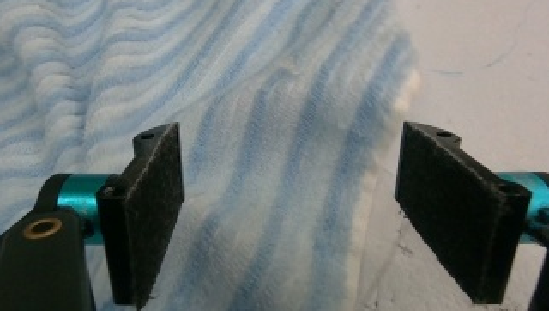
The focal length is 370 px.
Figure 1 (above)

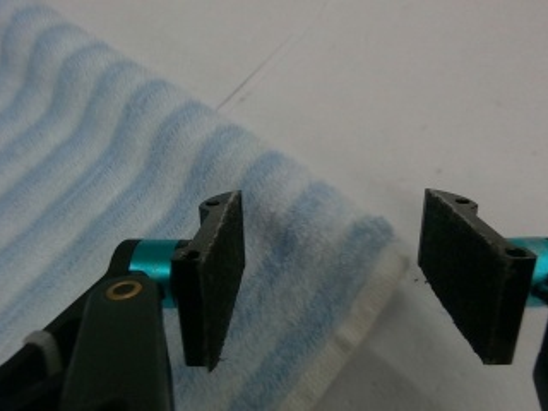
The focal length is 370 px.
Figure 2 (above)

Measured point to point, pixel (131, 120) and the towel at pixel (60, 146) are 0.034 m apart.
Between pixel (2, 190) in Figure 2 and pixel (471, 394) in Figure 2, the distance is 0.176 m.
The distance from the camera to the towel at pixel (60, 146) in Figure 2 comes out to 0.157 m.
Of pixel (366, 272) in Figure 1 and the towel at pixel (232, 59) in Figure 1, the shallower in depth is pixel (366, 272) in Figure 1.
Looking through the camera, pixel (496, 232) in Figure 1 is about 0.070 m away.
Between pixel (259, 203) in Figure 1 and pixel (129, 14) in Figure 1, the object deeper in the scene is pixel (129, 14) in Figure 1.
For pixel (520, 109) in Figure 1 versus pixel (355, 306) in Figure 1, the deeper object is pixel (520, 109) in Figure 1.
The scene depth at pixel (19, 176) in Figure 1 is 0.147 m.
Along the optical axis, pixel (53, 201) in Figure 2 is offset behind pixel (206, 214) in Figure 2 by 0.055 m.
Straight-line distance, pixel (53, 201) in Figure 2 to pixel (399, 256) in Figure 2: 0.127 m.
